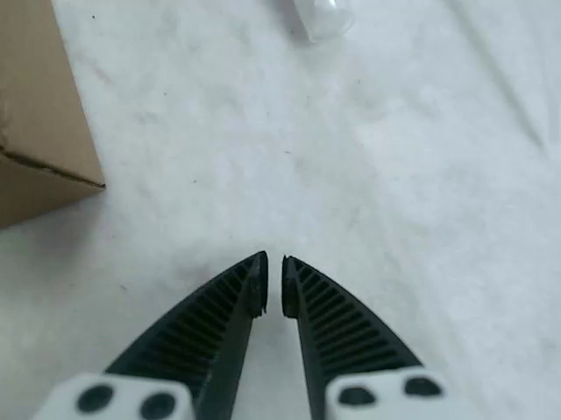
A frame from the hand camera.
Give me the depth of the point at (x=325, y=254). 18.2 cm, roughly.
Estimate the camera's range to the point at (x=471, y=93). Looks like 19.9 cm.
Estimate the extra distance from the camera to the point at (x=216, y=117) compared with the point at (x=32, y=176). About 6.7 cm.
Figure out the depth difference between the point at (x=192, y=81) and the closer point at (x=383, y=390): Depth difference is 12.0 cm.
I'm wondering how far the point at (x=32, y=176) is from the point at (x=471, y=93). roughly 19.3 cm
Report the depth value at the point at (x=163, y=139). Somewhere near 18.7 cm.
